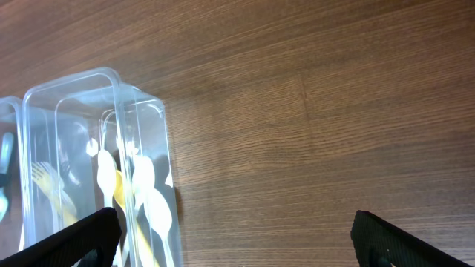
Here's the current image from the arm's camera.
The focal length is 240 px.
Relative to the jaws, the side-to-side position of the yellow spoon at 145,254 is 118 mm left.
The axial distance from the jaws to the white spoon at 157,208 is 165 mm.
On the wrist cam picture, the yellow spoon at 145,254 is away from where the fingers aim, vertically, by 205 mm down.
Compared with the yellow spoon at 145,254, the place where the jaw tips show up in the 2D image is higher.
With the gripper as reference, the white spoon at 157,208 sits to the left.
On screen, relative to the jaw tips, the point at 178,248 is lower.
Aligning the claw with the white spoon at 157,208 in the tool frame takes 100 mm left and 144 mm down.
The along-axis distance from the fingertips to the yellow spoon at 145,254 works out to 146 mm.
